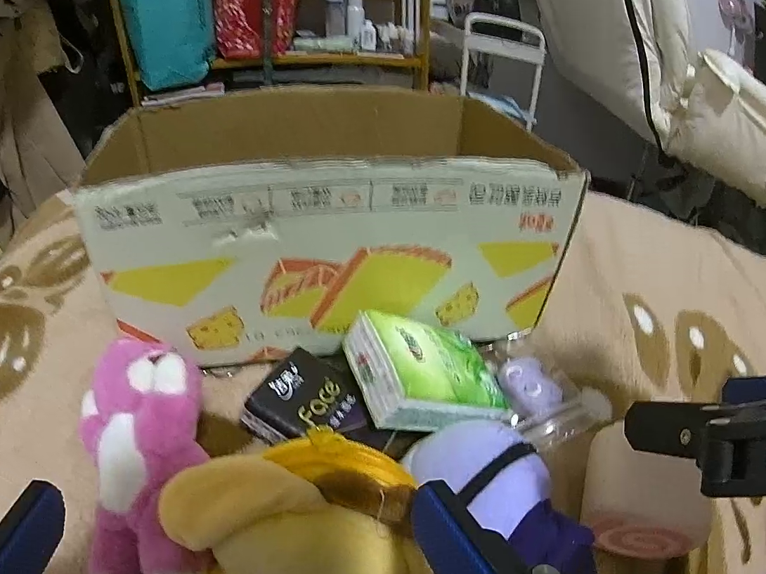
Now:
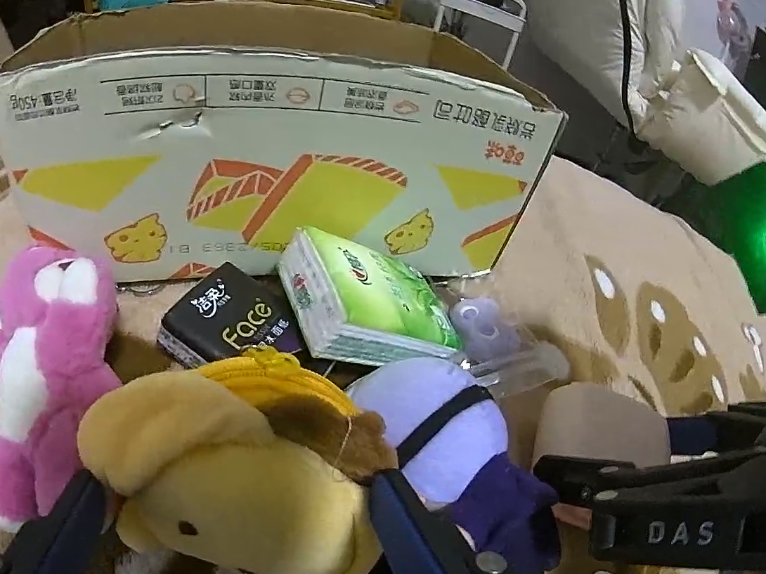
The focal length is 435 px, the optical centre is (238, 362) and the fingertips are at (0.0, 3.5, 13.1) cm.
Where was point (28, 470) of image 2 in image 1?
[132, 536]
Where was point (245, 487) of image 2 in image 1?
[303, 547]
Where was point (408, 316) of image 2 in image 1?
[459, 385]
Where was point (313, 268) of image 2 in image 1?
[374, 348]
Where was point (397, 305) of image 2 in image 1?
[448, 376]
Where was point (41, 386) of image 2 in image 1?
[141, 464]
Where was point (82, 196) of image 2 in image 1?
[165, 294]
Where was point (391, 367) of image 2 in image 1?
[445, 431]
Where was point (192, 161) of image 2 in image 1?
[262, 261]
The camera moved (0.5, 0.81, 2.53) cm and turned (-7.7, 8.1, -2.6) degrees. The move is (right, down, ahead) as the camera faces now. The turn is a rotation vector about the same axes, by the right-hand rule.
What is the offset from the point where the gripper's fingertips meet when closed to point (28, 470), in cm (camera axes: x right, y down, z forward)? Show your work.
Same point in image 1: (132, 536)
Lens distortion: too large to triangulate
Depth ~ 13.5 cm
Right of the camera ~ -7.3 cm
Down from the camera ~ 3.8 cm
From the fingertips = (right, down, depth) - fingertips = (-7.3, 3.8, 13.5) - (0.0, 3.5, 13.1) = (-7.3, 0.3, 0.4) cm
Between the fingers? no
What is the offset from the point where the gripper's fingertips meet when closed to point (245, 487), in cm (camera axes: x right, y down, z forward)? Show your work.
Same point in image 1: (303, 547)
Lens distortion: too large to triangulate
Depth ~ 10.2 cm
Right of the camera = (x - centre x) * depth / focal length = (245 - 238) * 10.2 / 435 = 0.2 cm
Down from the camera = (y - centre y) * depth / focal length = (487 - 362) * 10.2 / 435 = 2.9 cm
From the fingertips = (right, down, depth) - fingertips = (0.2, 2.9, 10.2) - (0.0, 3.5, 13.1) = (0.2, -0.6, -2.9) cm
Between the fingers? maybe
